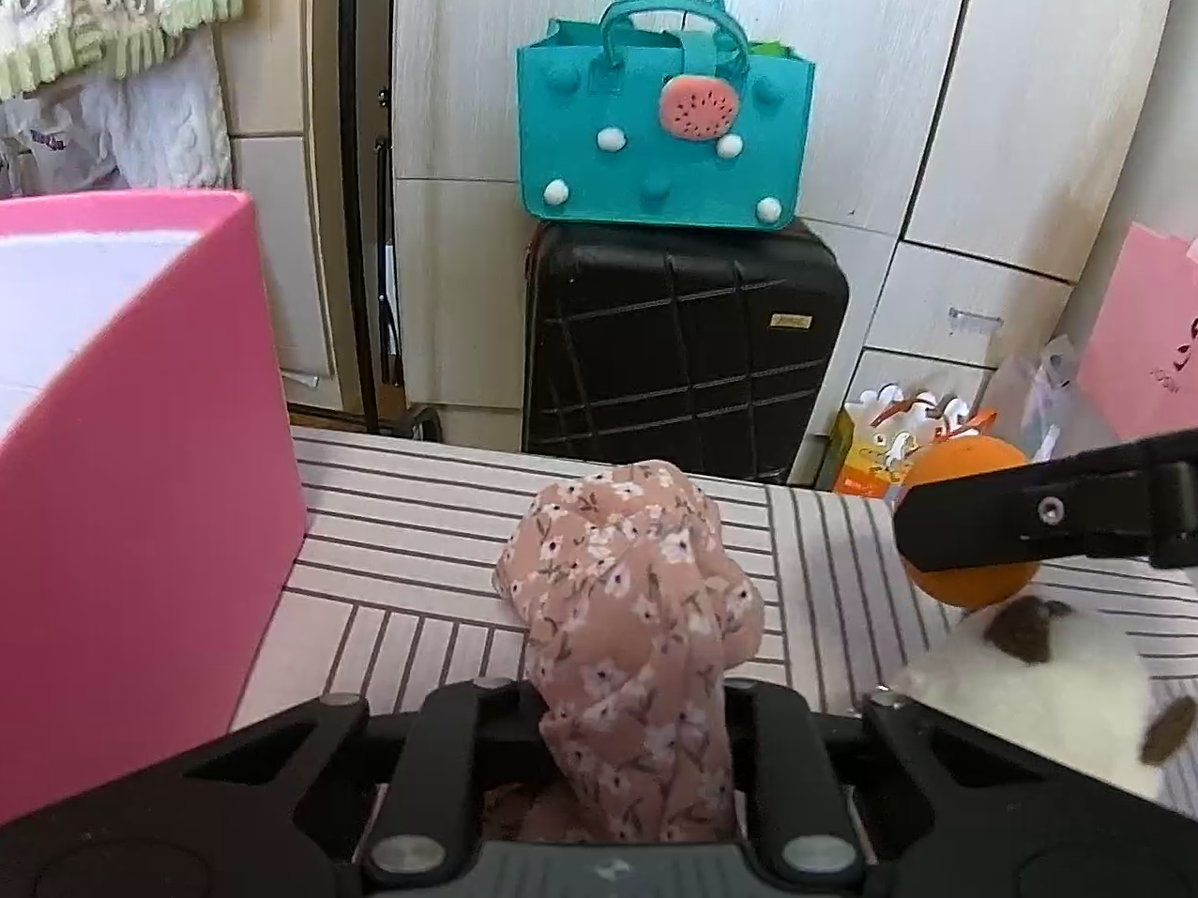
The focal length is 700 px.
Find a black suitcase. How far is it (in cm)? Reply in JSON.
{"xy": [686, 348], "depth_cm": 75.2}
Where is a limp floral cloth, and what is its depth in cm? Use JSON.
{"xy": [633, 602], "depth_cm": 9.8}
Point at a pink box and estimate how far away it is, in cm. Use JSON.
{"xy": [81, 500], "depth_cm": 9.1}
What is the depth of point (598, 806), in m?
0.094
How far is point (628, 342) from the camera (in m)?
0.746
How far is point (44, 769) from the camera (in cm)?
7.9
